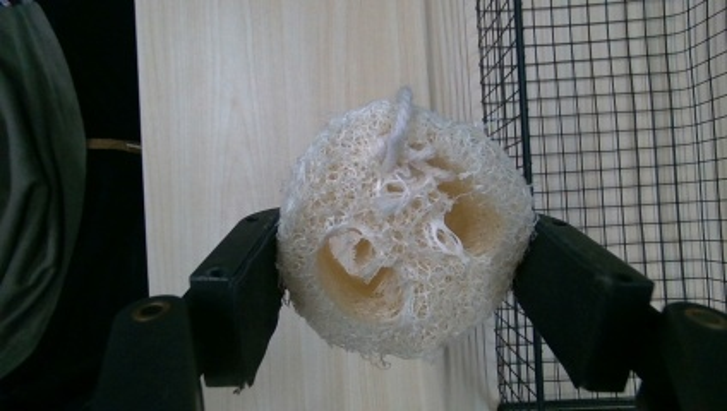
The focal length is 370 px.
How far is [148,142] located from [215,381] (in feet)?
0.795

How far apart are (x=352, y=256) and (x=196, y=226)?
219 millimetres

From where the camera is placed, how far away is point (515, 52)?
0.258 metres

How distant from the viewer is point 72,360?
0.356 metres

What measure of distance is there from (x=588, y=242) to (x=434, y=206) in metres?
0.035

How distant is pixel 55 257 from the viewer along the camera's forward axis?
1.099 ft

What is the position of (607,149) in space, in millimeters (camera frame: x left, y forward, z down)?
(-172, 258, -40)

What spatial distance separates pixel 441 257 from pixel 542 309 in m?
0.029

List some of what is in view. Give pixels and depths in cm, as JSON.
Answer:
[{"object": "basket wall", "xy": [618, 129], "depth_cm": 25.8}, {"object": "pale loofah sponge", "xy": [403, 232], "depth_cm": 7.3}]

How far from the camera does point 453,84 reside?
262mm

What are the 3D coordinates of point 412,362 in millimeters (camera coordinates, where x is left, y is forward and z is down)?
(-35, 259, 109)

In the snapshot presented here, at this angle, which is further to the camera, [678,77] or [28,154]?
[28,154]

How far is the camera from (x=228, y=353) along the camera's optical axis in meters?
0.070

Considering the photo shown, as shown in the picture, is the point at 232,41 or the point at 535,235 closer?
the point at 535,235

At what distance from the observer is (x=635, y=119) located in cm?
25.8

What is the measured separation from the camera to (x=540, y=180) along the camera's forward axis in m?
0.258

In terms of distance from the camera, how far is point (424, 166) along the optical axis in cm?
7.3

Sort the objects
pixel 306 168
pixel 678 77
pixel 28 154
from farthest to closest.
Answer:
pixel 28 154, pixel 678 77, pixel 306 168
